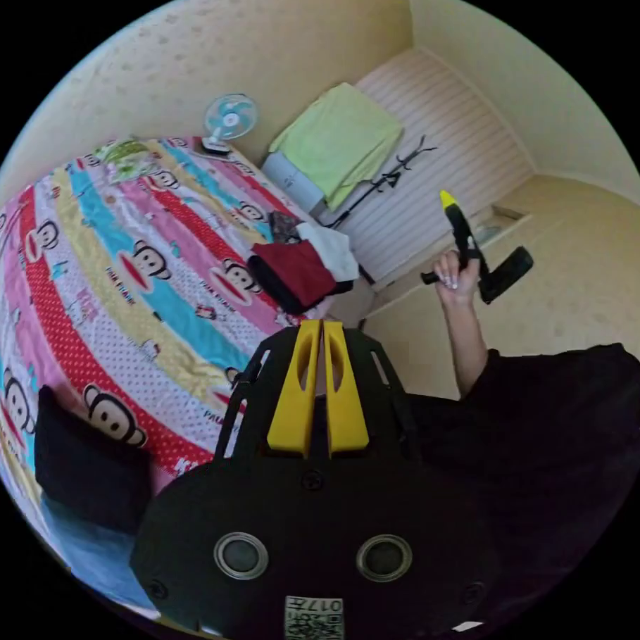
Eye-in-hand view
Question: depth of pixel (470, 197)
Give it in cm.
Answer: 158 cm

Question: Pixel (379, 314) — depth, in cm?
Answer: 224 cm

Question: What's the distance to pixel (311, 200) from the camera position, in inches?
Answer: 74 in

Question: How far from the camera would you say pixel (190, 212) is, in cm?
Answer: 67 cm

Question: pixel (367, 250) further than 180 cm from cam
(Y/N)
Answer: Y

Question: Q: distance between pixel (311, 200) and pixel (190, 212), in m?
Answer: 1.51 m

